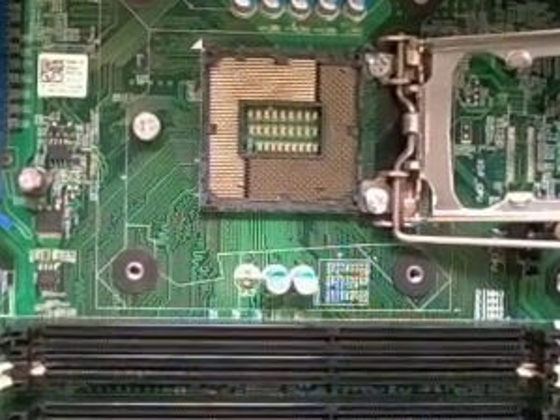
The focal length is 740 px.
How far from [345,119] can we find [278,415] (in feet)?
0.262

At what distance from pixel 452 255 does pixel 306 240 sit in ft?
0.131

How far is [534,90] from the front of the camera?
0.677 feet

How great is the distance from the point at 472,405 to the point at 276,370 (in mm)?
53

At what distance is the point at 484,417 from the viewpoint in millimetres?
198

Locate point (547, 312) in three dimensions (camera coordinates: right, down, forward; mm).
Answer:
(73, 28, 205)

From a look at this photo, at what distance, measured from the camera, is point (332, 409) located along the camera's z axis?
0.634 feet

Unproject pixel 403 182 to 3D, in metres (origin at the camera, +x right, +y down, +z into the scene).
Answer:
(0.032, -0.007, 0.199)

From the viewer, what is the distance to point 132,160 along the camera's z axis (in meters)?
0.194

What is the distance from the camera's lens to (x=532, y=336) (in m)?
0.199

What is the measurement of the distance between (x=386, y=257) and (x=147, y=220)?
0.213 feet

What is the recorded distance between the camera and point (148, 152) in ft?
0.639

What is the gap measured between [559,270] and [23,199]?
146mm

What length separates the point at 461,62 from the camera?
19.9 cm

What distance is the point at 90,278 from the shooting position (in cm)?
19.3

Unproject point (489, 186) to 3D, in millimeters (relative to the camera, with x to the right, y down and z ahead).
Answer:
(56, -6, 204)

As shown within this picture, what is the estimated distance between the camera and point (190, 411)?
0.189 metres

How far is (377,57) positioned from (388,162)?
28 mm
